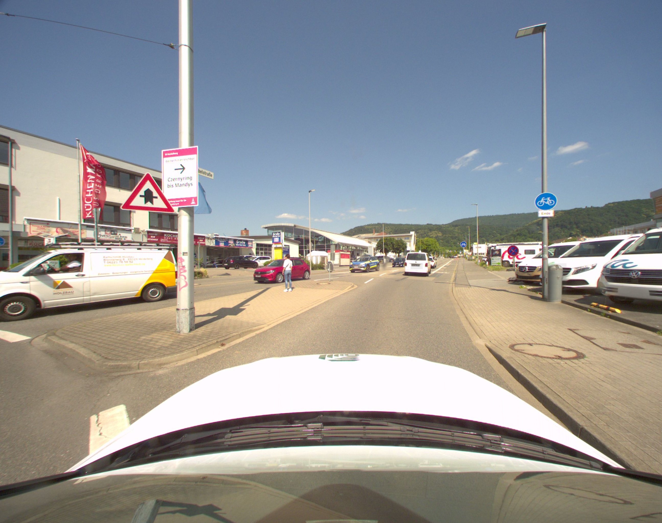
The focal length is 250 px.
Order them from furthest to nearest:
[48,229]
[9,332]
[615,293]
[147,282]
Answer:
[48,229], [147,282], [615,293], [9,332]

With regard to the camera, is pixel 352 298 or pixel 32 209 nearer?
pixel 352 298

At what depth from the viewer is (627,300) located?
657 centimetres

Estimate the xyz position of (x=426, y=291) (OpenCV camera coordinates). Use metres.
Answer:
(4.09, 1.41, 11.18)

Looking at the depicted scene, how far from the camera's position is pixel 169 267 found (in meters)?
9.39

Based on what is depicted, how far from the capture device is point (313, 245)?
93.7ft

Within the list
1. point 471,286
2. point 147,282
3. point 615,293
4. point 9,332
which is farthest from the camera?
point 471,286

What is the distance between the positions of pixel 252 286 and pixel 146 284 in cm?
477

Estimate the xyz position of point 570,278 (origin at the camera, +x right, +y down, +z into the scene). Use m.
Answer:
(7.83, 0.63, 8.27)

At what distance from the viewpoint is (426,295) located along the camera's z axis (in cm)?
1004

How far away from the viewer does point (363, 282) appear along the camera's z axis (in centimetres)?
1451

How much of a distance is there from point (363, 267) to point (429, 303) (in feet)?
52.5

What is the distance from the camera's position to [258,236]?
39.6 meters

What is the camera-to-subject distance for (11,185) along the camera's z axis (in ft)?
60.6

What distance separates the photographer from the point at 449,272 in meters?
25.2

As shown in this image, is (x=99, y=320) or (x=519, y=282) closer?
(x=99, y=320)

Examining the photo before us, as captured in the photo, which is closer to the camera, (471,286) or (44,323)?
(44,323)

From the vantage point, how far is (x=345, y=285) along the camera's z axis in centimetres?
1218

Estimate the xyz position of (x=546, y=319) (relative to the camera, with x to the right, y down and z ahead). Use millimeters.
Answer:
(4942, 1368, 5793)

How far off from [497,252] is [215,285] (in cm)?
2689

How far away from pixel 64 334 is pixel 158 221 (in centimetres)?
2679

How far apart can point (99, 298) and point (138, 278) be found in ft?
3.72

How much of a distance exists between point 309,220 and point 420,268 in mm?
14179
